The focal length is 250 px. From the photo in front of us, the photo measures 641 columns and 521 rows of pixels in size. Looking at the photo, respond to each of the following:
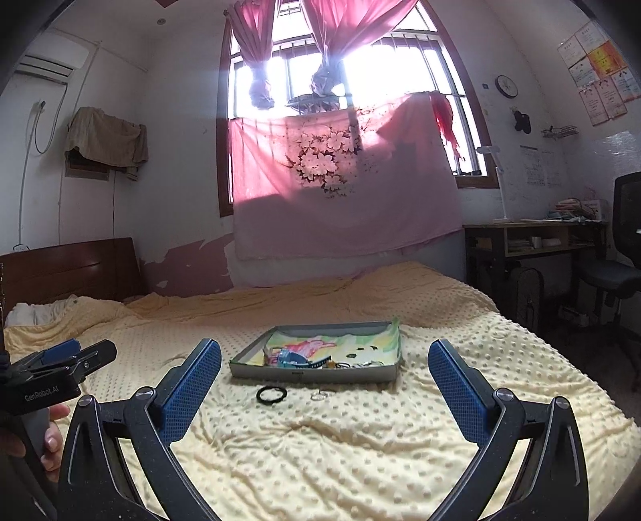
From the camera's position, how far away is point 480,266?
113.7 cm

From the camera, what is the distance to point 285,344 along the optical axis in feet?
2.070

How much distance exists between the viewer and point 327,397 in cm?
35.9

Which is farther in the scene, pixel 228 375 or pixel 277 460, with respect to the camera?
pixel 228 375

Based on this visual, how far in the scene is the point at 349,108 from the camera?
1266 millimetres

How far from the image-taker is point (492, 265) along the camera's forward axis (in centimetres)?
96.1

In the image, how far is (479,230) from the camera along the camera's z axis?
1054 millimetres

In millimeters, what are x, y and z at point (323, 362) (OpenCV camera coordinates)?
(3, 184, 469)

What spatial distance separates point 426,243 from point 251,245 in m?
1.015

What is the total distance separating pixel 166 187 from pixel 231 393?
167.3cm

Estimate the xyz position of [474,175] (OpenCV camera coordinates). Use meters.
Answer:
(0.947, -0.592, 1.238)

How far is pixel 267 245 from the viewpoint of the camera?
55.80 inches

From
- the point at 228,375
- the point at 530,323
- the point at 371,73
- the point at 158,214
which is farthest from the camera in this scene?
the point at 158,214

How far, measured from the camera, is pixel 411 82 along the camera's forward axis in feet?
4.048

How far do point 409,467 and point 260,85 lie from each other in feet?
6.311

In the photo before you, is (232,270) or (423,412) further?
(232,270)

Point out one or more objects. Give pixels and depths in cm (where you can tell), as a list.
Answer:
- small silver ring (319,396)
- wooden headboard (72,269)
- pink cloth (345,188): 132.2 cm
- black office chair (617,277)
- blue watch (299,360): 47.6 cm
- black bangle (271,393)

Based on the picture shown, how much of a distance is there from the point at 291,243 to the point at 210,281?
62.9cm
